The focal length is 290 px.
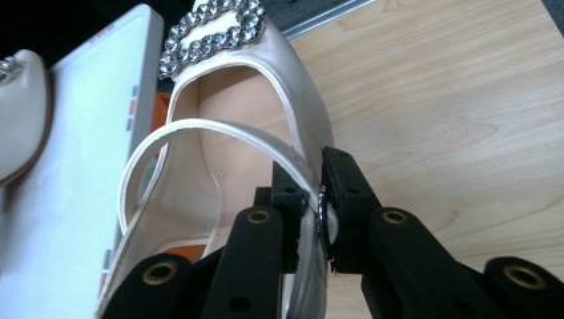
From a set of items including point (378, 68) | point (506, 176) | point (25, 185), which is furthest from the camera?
point (378, 68)

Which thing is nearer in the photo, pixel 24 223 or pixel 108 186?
pixel 108 186

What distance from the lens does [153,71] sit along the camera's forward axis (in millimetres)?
208

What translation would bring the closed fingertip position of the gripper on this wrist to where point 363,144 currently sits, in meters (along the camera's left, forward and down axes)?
(-0.072, 0.173, -0.021)

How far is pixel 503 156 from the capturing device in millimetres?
226

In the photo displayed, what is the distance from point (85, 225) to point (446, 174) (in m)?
0.273

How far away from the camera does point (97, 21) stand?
4.113ft

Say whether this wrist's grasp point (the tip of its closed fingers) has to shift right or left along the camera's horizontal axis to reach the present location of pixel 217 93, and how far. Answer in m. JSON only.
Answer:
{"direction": "left", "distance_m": 0.044}

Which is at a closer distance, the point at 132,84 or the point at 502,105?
the point at 132,84

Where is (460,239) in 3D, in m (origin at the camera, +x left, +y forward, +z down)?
(-0.139, 0.223, 0.063)

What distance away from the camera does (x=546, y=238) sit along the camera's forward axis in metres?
0.200

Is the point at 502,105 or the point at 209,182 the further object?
the point at 502,105

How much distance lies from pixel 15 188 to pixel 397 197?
0.339 metres

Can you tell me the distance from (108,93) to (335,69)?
0.750ft

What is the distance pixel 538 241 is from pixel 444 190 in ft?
0.216

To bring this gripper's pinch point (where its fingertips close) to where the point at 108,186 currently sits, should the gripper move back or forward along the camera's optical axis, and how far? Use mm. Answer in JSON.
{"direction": "forward", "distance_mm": 72}

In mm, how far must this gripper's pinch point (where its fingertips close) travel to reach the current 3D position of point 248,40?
58

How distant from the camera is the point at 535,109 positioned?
8.85 inches

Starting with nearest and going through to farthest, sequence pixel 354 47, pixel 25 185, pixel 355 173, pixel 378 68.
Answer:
pixel 355 173
pixel 25 185
pixel 378 68
pixel 354 47

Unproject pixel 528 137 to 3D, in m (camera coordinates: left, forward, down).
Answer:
(-0.191, 0.221, -0.017)

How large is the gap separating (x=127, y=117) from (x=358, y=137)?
0.675 feet

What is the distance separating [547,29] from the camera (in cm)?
23.7

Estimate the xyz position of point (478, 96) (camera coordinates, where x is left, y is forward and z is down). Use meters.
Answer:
(-0.169, 0.247, -0.054)

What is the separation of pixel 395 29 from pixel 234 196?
0.263 meters

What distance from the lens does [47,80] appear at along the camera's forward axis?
0.864 ft

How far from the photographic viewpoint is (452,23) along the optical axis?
10.91 inches

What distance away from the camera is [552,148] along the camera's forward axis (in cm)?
21.2
